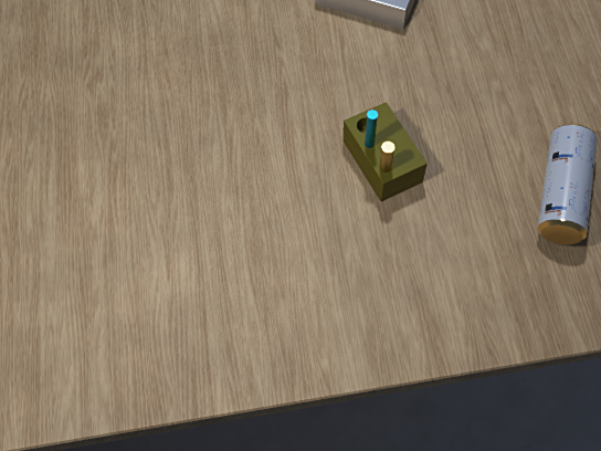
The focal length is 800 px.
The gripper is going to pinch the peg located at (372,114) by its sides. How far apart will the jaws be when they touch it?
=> 1.1 centimeters
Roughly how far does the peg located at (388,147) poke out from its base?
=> 4.3 centimeters
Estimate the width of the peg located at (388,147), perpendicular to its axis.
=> 1.4 centimeters
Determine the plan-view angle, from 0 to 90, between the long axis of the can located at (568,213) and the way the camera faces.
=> 18°
